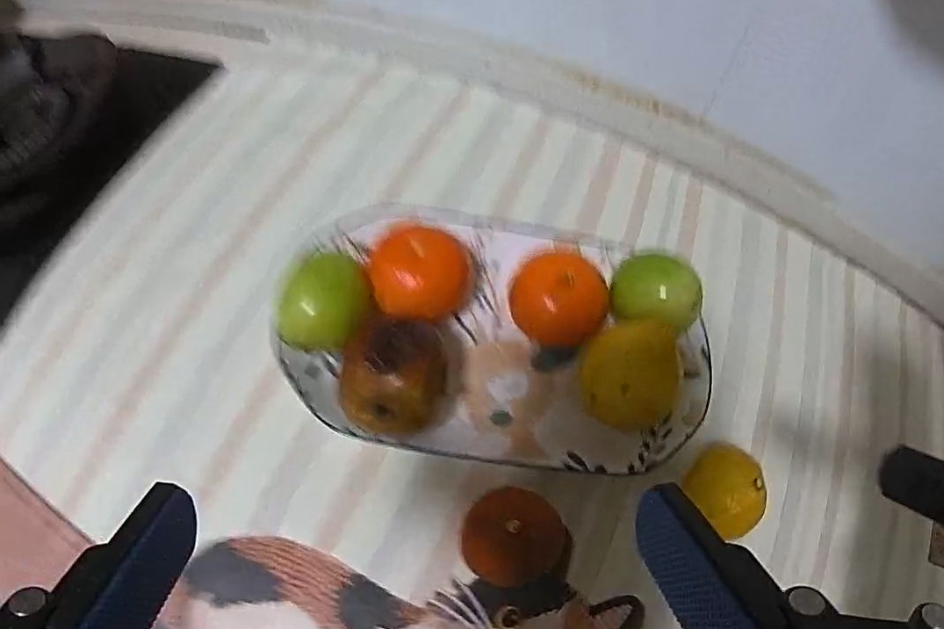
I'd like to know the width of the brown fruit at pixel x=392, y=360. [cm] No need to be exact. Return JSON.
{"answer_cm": 5}
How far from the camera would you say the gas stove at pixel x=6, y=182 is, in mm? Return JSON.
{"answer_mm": 373}
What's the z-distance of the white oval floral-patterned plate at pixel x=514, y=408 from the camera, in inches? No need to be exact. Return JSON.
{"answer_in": 13}
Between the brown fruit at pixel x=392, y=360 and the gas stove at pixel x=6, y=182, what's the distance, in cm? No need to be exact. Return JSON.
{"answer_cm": 40}
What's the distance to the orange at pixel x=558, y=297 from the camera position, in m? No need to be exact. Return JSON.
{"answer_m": 0.30}
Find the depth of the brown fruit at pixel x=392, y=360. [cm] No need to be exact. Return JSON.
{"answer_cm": 26}
